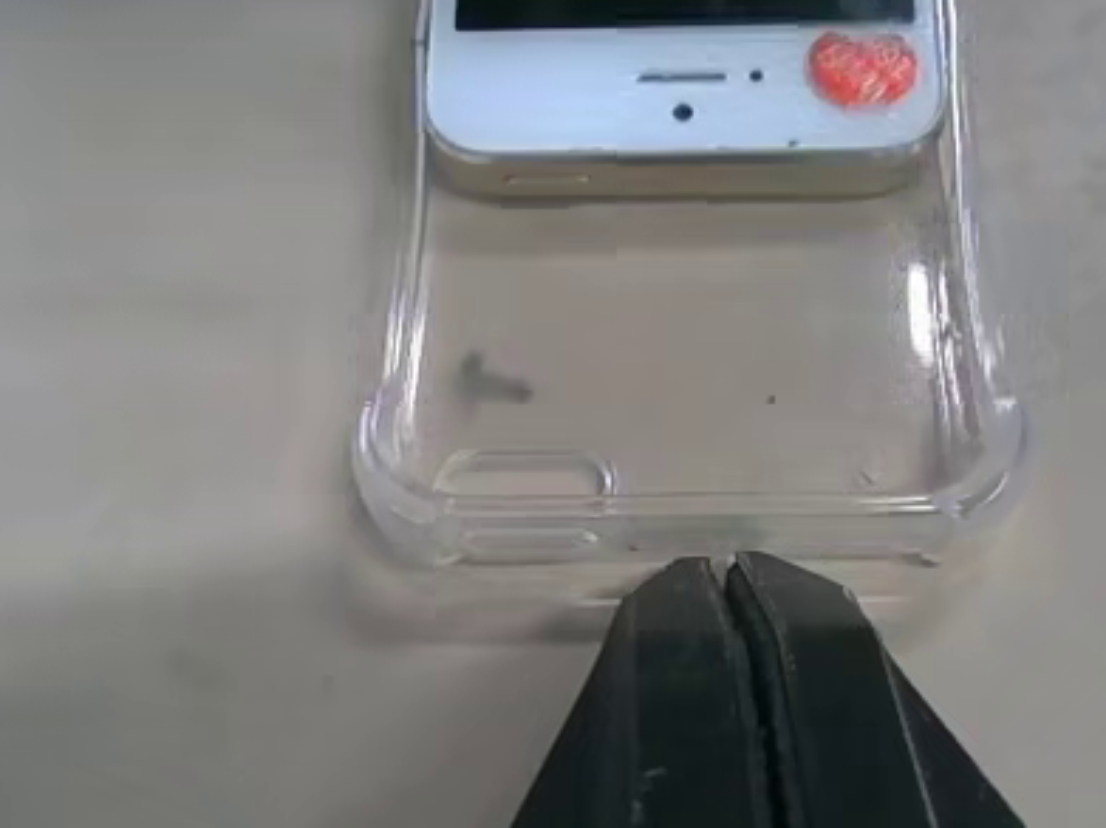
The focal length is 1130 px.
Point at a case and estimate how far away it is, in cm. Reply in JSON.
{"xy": [626, 382], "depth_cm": 11.4}
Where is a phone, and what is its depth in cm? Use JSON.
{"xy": [657, 29], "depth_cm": 11.9}
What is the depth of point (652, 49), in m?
0.118
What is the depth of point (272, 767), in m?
0.103
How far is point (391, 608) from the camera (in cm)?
10.8
